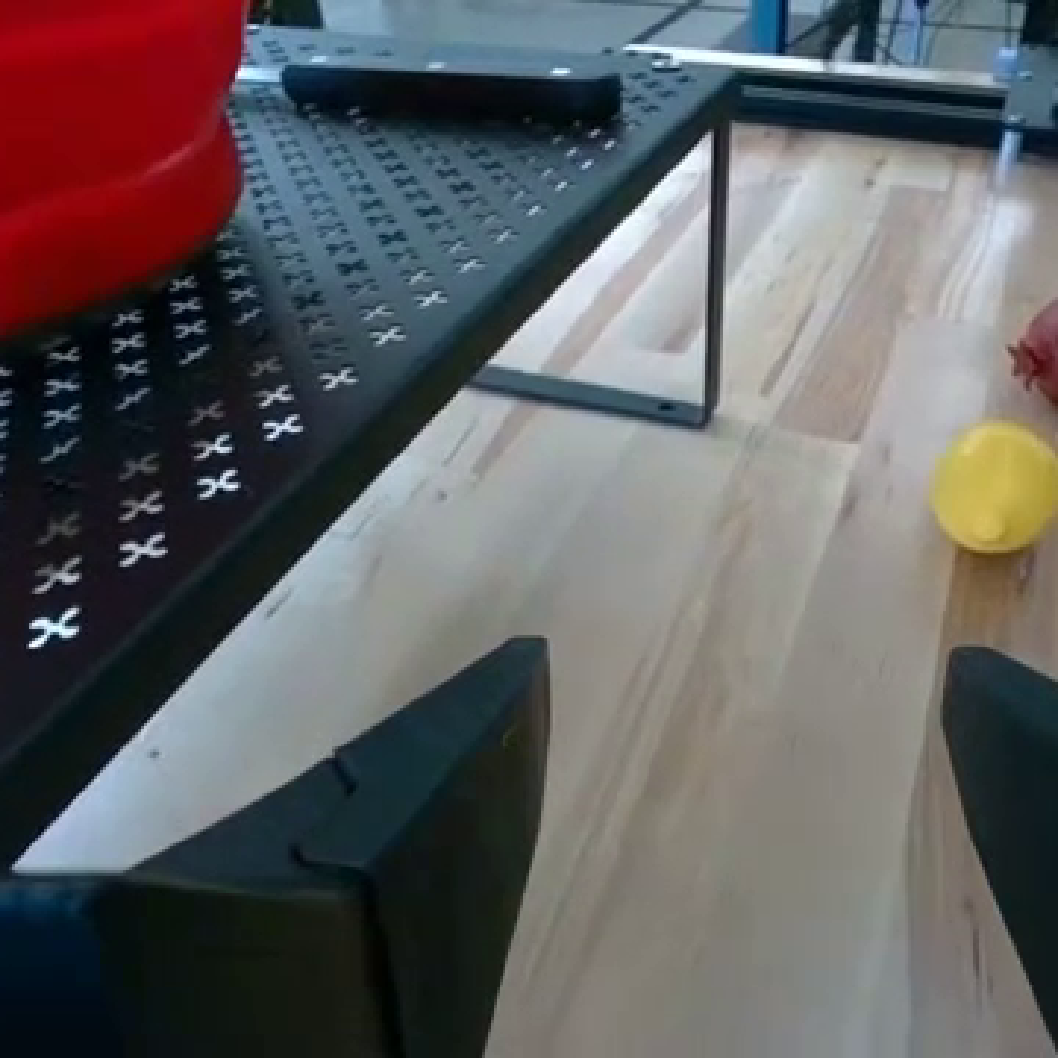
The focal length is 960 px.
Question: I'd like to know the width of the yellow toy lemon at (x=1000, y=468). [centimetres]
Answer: Approximately 4.4 cm

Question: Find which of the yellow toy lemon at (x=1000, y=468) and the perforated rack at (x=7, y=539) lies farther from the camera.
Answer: The yellow toy lemon

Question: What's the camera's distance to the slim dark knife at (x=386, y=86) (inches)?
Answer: Approximately 11.1 in

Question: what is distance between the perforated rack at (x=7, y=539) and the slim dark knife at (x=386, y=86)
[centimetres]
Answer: Approximately 19.8 cm

